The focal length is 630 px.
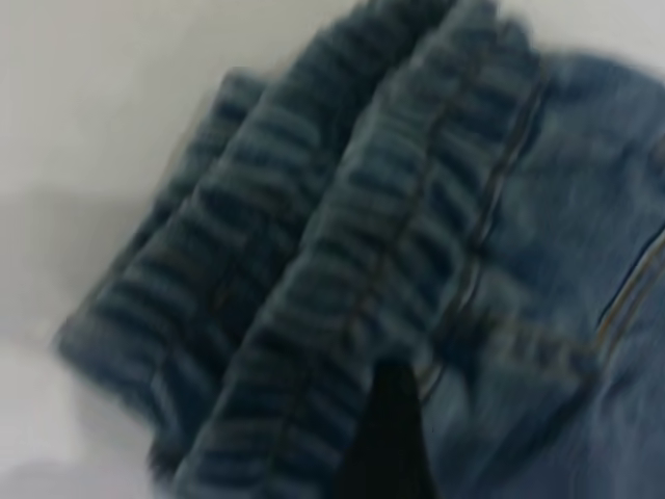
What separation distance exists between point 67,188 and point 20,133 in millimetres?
16

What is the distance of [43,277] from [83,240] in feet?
0.038

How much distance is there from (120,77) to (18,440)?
0.285 feet

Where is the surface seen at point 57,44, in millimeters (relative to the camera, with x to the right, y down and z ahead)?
(-67, -51, 153)

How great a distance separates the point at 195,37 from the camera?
169mm

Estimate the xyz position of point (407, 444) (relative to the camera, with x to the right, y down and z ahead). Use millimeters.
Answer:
(10, 28, 95)

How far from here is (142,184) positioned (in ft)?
0.508

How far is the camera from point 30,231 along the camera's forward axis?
14.2 cm

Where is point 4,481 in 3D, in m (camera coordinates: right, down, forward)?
(-0.067, 0.045, 0.129)

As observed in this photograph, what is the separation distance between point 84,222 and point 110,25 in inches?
2.04

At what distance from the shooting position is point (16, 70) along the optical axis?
0.147 metres

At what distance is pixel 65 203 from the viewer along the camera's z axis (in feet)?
0.479

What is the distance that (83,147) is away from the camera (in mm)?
151

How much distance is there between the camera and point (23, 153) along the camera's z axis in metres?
0.145

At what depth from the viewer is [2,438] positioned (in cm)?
13.1

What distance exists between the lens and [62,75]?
15.2cm

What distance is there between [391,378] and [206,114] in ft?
0.288
